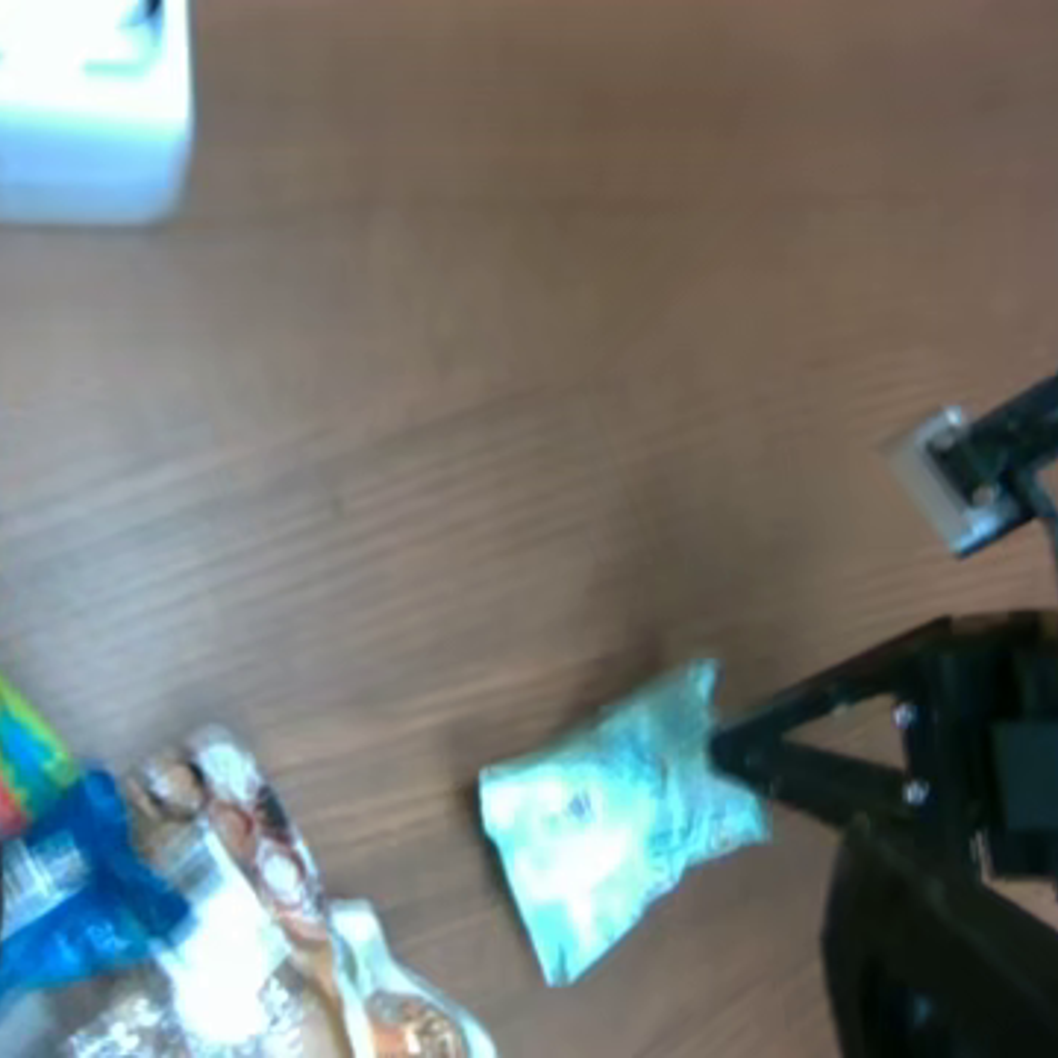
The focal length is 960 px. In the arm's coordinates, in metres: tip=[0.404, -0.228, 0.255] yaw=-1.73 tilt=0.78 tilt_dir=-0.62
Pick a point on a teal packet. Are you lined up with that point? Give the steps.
Teal packet: at (609, 809)
Spot straight below the gripper: (99, 783)
Error right in the picture ≈ 0.194 m
Error up in the picture ≈ -0.010 m
Picture right, in the arm's axes = (cos(yaw), sin(yaw)) = (cos(-1.73), sin(-1.73)) = (-0.159, -0.987)
Picture up, in the arm's axes = (-sin(yaw), cos(yaw)) = (0.987, -0.159)
Move = error right × picture right + error up × picture up = 0.194 × (-0.159, -0.987) + (-0.010) × (0.987, -0.159) = (-0.041, -0.190) m
New position = tip + move = (0.404, -0.228) + (-0.041, -0.190) = (0.363, -0.418) m
Length of the move = √((-0.041)² + (-0.190)²) = 0.194 m
Lined up (within 0.02 m)? 0.194 ≥ 0.02, so no
